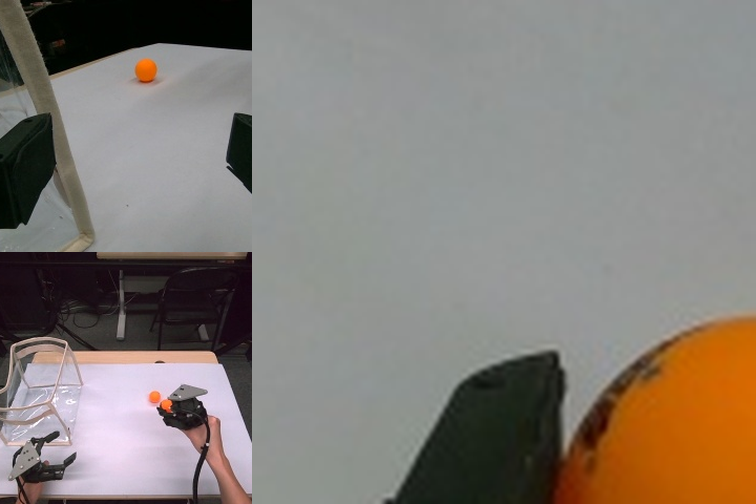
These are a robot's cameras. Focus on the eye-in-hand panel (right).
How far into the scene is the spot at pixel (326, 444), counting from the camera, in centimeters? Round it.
27 cm

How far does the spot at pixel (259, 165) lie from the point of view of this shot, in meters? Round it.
0.32 m

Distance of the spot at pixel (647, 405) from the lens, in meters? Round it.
0.08 m

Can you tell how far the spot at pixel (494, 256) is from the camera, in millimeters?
306 mm

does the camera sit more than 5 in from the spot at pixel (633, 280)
Yes

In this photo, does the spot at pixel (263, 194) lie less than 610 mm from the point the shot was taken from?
Yes

